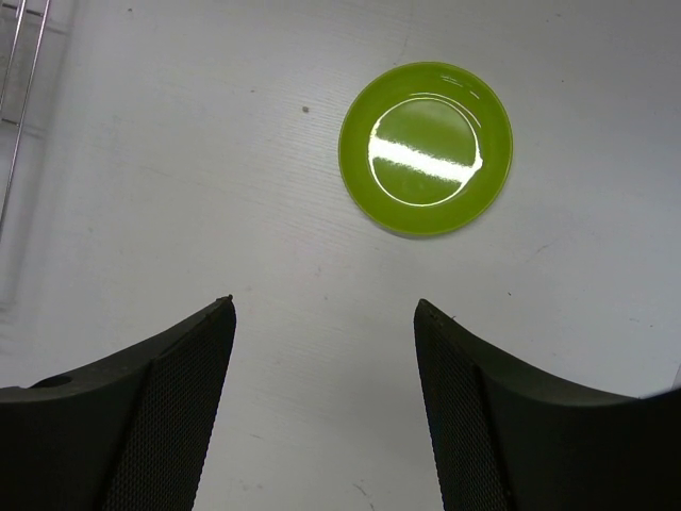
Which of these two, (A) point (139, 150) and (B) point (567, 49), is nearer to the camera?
(B) point (567, 49)

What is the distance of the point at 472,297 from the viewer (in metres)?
0.383

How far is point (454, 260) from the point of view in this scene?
1.257ft

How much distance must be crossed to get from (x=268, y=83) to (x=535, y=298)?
320 mm

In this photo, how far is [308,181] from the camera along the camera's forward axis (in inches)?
15.68

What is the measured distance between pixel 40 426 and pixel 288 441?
39.5cm

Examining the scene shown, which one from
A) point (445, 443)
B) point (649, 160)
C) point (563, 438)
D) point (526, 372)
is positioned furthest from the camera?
point (649, 160)

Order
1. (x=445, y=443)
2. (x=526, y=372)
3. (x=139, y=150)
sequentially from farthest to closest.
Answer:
(x=139, y=150) > (x=445, y=443) > (x=526, y=372)

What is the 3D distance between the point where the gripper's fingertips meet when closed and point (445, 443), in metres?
0.062

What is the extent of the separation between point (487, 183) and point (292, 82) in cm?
20.5

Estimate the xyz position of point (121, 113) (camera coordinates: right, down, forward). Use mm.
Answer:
(-223, -151, 421)

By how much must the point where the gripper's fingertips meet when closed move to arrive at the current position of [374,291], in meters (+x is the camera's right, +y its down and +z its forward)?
(0.038, 0.011, 0.246)

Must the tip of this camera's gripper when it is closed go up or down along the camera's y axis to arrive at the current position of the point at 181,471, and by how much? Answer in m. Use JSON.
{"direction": "down", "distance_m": 0.035}

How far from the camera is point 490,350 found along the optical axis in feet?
0.319

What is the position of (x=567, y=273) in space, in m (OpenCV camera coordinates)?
(0.203, 0.010, 0.370)

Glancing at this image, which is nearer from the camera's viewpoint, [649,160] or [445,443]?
[445,443]

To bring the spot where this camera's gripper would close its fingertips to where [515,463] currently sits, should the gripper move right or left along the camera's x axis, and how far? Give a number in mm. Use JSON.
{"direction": "right", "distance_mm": 33}

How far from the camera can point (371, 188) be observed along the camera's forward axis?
0.384 m

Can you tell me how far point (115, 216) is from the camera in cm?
42.8

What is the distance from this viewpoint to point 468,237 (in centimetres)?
38.0

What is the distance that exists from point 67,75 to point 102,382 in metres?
0.478

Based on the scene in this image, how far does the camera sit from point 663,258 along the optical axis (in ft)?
1.177

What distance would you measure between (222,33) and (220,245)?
206mm

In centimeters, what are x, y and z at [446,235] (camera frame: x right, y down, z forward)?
(9.7, -2.4, 38.3)

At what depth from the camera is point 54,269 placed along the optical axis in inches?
17.38

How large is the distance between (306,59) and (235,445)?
0.388 meters

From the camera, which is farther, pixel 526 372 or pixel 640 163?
pixel 640 163
